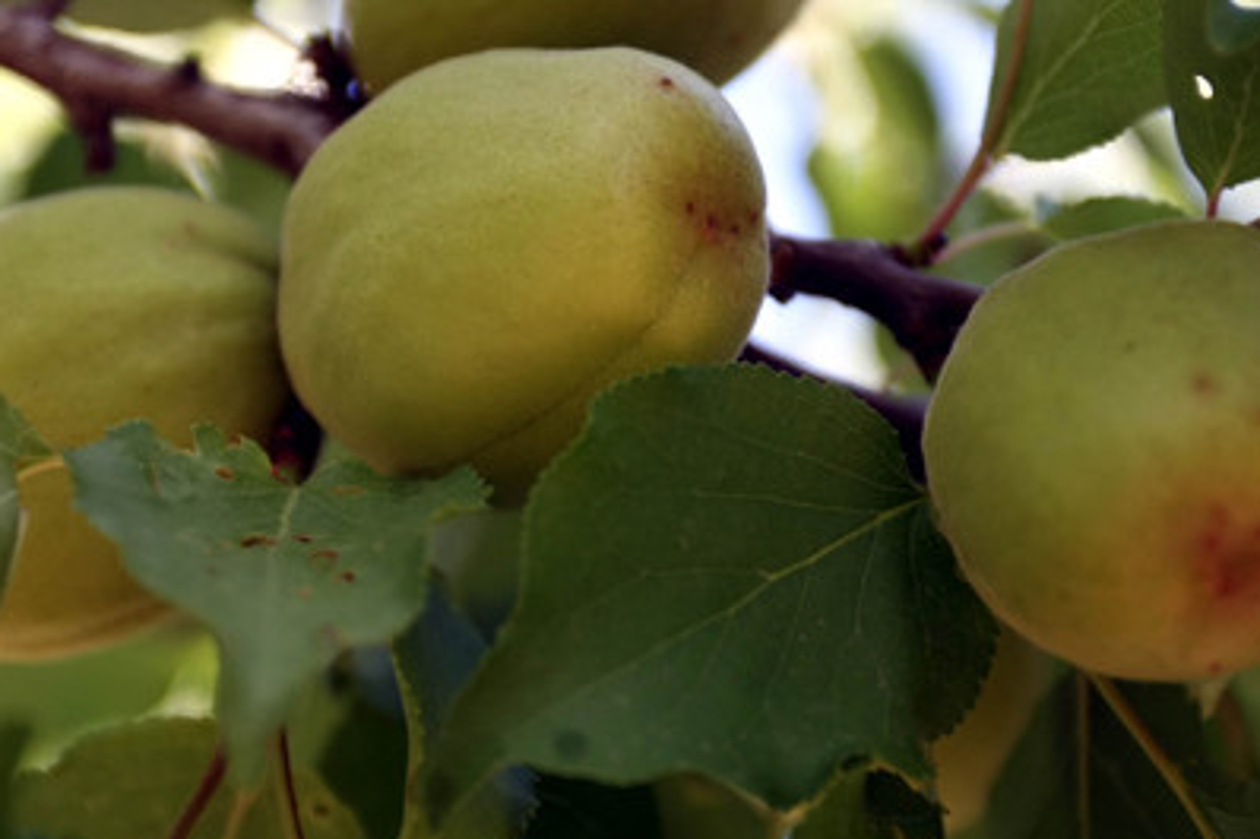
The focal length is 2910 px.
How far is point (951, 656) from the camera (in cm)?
21.6
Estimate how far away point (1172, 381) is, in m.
0.202
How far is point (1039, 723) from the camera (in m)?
0.251
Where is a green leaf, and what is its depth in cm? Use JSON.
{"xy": [720, 596], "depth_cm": 20.7}
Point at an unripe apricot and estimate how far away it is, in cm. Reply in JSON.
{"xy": [55, 365], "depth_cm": 24.3}
